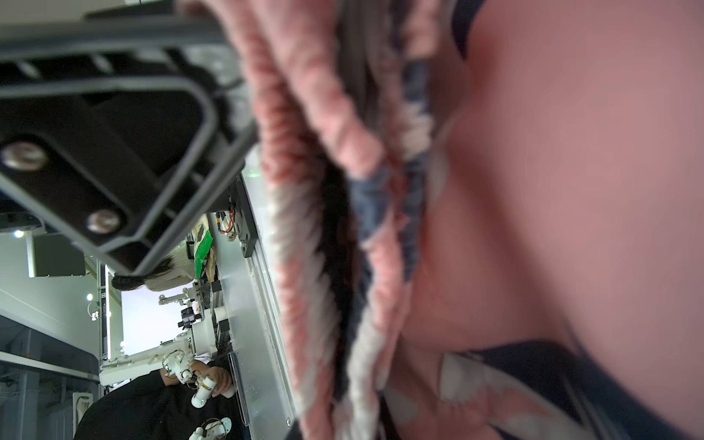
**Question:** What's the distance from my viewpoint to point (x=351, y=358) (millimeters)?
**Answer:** The depth is 62 millimeters.

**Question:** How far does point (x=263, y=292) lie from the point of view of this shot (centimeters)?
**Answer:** It's about 32.5 centimeters away.

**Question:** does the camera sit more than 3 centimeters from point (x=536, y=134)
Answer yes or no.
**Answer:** yes

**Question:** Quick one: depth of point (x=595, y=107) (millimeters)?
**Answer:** It's 45 millimeters away.

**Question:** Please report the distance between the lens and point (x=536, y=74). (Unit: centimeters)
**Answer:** Roughly 4.9 centimeters from the viewpoint.

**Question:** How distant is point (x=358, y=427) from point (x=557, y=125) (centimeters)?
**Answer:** I get 7.5 centimeters.

